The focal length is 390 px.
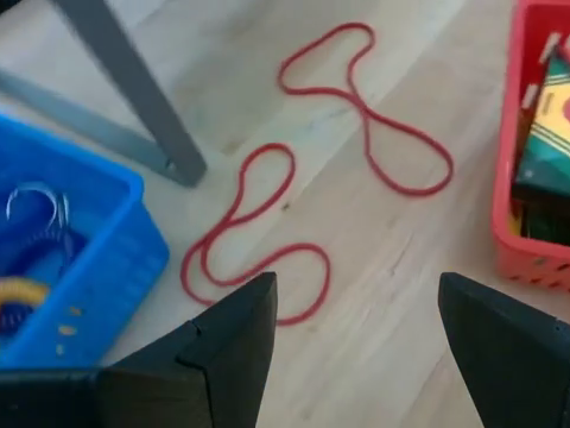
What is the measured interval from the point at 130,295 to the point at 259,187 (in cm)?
7.6

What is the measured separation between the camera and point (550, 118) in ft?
0.422

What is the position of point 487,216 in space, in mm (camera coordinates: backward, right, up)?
(-163, 90, -1)

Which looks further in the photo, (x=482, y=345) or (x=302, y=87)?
(x=302, y=87)

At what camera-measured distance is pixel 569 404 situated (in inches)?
2.11

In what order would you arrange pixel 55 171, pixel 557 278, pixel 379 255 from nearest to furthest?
pixel 557 278
pixel 379 255
pixel 55 171

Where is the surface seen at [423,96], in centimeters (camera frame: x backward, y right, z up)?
(-20.1, 7.5, 6.3)

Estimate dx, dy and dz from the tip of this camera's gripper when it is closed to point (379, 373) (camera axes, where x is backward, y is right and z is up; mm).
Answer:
(-35, 15, -41)

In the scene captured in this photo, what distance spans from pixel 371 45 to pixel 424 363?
0.179 m

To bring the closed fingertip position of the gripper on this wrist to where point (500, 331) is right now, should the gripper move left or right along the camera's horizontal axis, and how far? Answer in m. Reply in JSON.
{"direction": "right", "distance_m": 0.021}

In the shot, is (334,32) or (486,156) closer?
(486,156)

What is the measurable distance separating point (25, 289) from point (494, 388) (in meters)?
0.182

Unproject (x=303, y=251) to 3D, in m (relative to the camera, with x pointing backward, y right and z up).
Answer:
(-0.174, 0.009, -0.017)

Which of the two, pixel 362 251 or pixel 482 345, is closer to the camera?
pixel 482 345

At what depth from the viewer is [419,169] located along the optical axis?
181 millimetres

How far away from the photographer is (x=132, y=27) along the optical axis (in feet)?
0.920

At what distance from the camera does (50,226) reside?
0.670 ft

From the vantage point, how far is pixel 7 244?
0.668 feet

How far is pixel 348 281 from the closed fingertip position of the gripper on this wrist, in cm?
5.6

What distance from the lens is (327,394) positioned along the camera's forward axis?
0.472 ft

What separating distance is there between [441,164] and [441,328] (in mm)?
79

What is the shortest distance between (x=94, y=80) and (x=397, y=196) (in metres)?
0.209

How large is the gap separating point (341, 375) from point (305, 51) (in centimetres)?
18.5

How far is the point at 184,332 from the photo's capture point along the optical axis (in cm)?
7.2

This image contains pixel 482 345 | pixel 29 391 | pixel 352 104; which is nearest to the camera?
pixel 29 391

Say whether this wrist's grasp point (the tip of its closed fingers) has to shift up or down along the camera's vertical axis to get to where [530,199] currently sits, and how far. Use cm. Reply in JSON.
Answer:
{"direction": "up", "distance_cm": 2.5}

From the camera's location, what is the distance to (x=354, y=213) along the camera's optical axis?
17.7 cm
